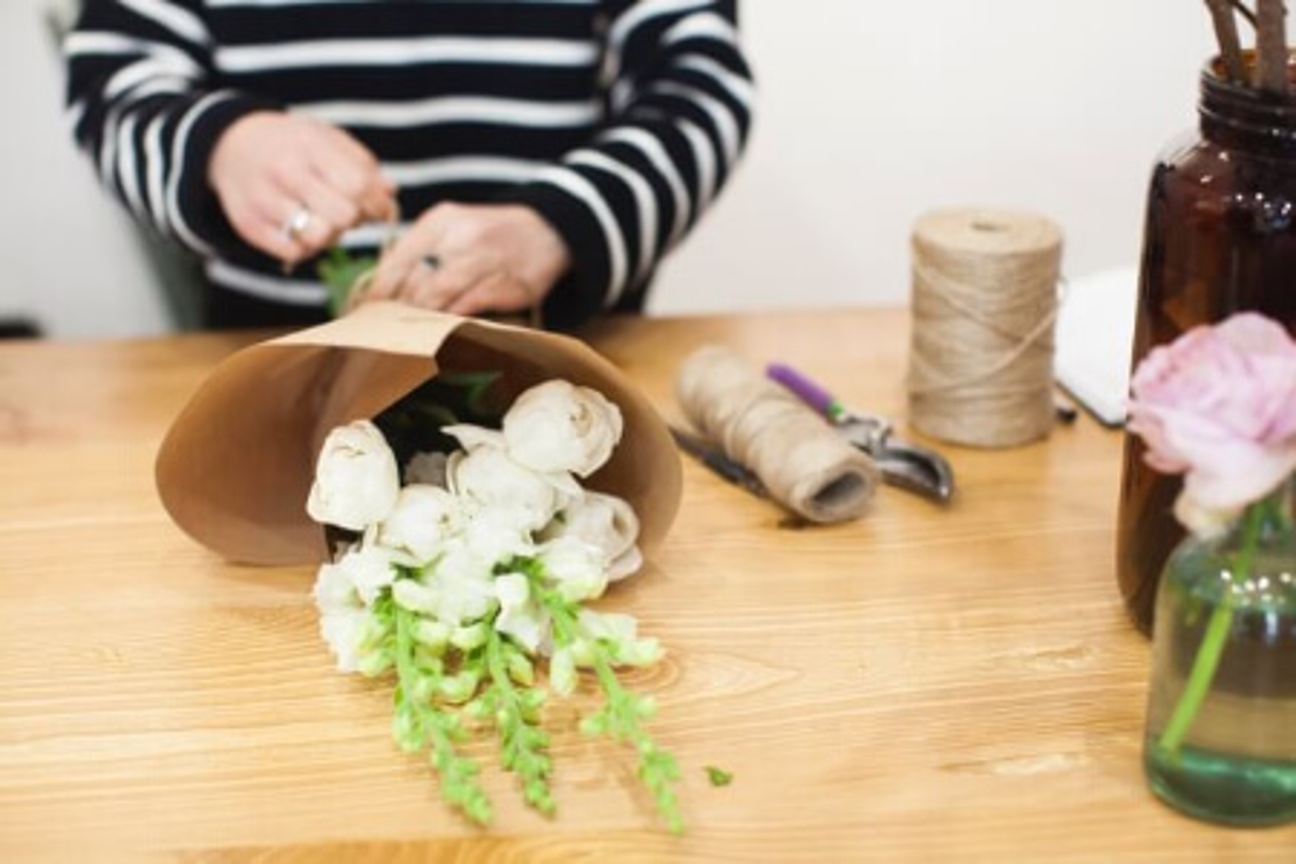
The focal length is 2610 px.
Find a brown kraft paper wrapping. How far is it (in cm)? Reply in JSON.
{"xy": [347, 384], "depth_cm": 145.1}
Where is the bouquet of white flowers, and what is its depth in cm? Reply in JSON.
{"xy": [488, 580], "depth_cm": 135.3}
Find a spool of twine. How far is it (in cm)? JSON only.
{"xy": [983, 326], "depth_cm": 157.5}
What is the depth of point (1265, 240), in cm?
127.8
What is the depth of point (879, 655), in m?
1.381
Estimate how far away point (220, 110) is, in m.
1.767
